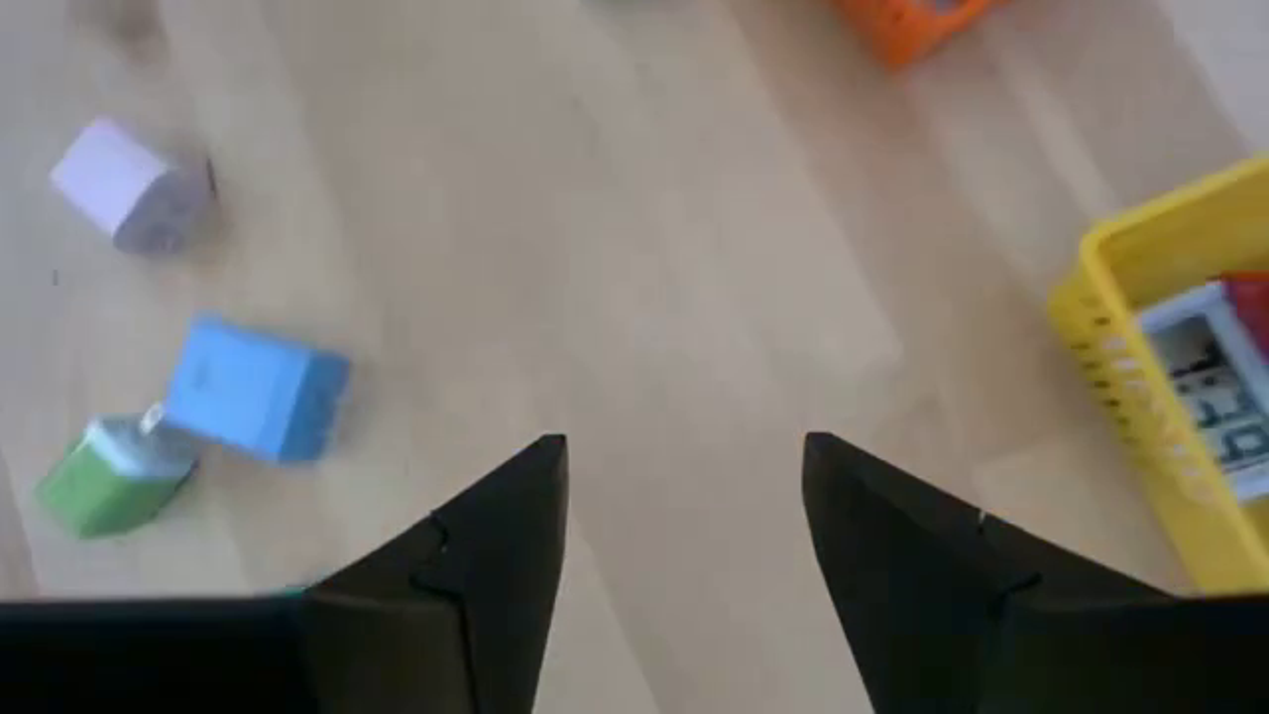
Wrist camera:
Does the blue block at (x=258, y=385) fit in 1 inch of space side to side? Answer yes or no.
no
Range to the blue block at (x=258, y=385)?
Roughly 0.25 metres.
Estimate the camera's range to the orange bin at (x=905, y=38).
0.22 metres or so.
